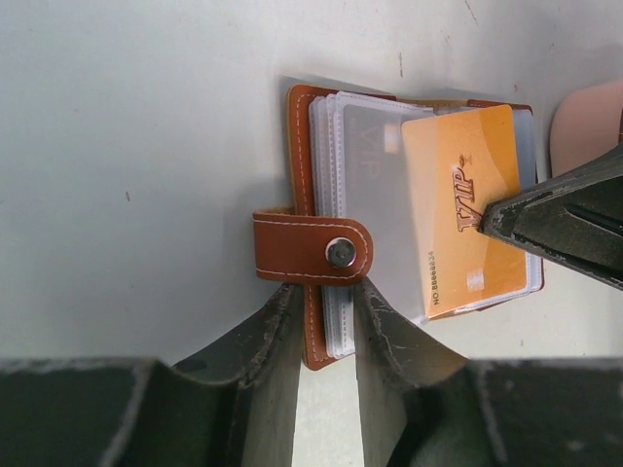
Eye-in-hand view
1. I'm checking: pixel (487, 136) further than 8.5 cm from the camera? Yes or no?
Yes.
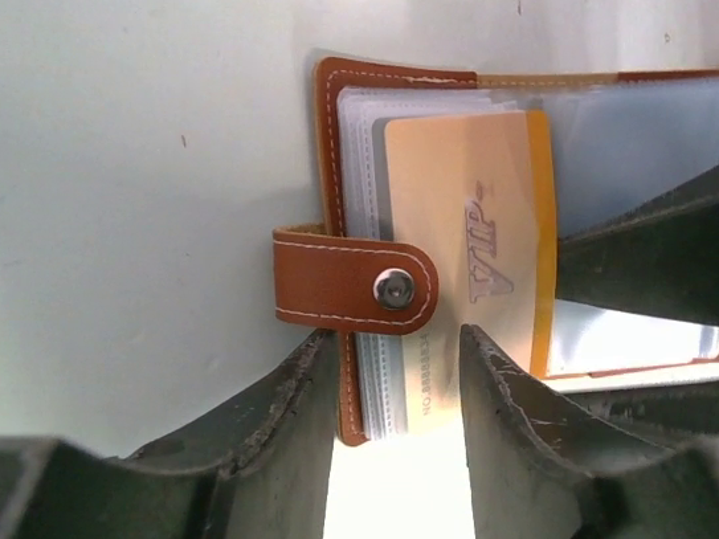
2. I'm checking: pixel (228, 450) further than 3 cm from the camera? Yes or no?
Yes.
